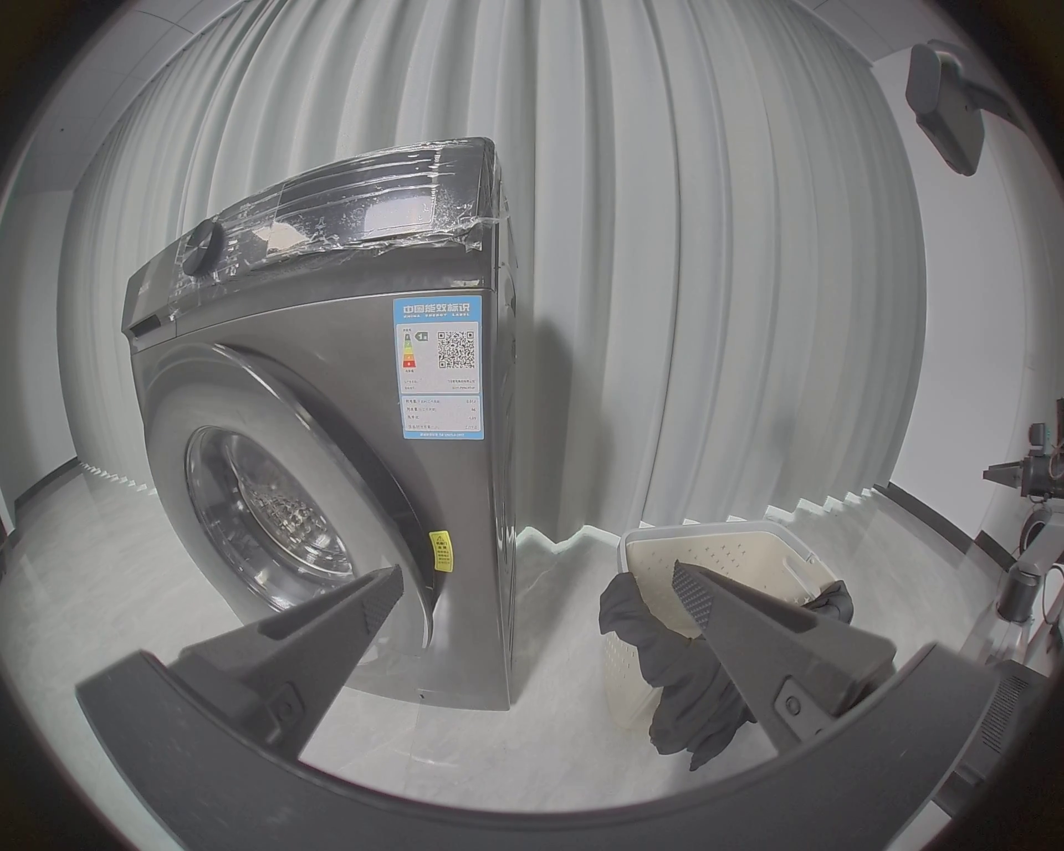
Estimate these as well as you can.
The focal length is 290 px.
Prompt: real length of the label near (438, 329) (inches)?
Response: The length of the label near (438, 329) is about 4.3 in.

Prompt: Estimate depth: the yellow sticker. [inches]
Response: The distance from the camera to the yellow sticker comes out to 10.3 in.

